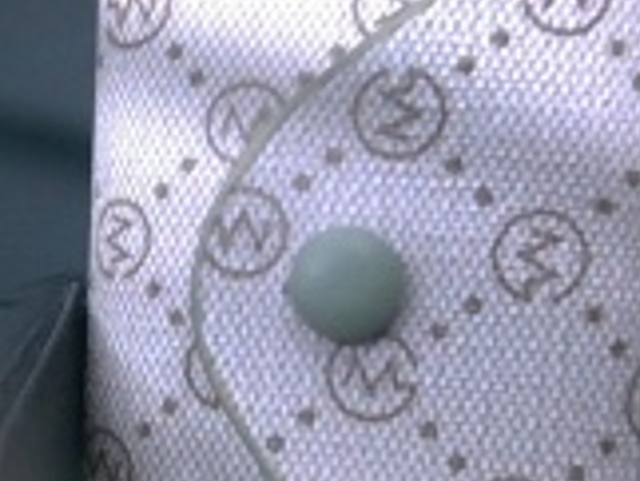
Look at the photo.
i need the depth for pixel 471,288 Close to 8.0 cm.
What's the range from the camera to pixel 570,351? Close to 8.0 cm.
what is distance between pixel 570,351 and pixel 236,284 I get 3.2 cm.
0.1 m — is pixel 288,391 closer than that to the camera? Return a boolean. True
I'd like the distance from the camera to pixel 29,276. Looks like 15.4 cm.
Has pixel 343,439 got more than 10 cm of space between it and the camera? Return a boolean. False
